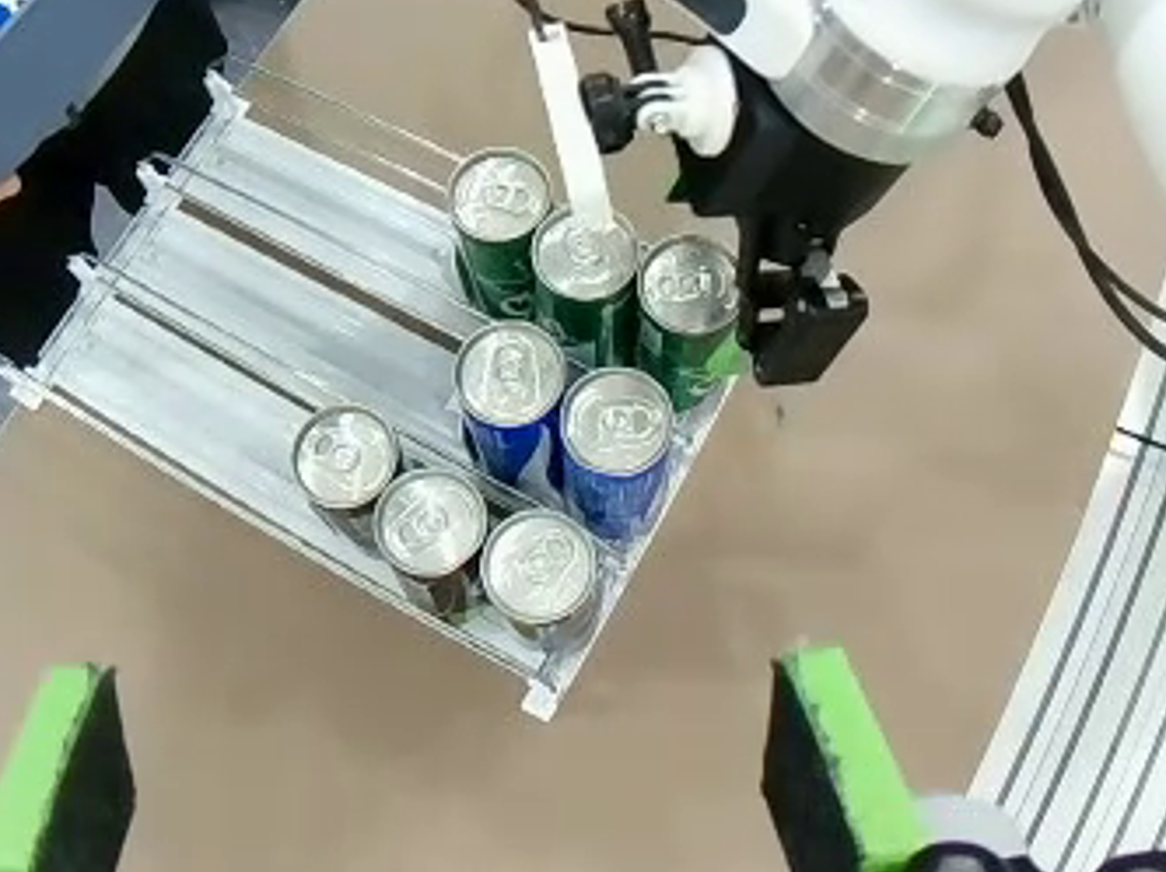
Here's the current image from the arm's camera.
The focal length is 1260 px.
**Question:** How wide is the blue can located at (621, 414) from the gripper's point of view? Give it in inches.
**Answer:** 2

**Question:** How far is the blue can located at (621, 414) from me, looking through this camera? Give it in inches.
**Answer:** 22

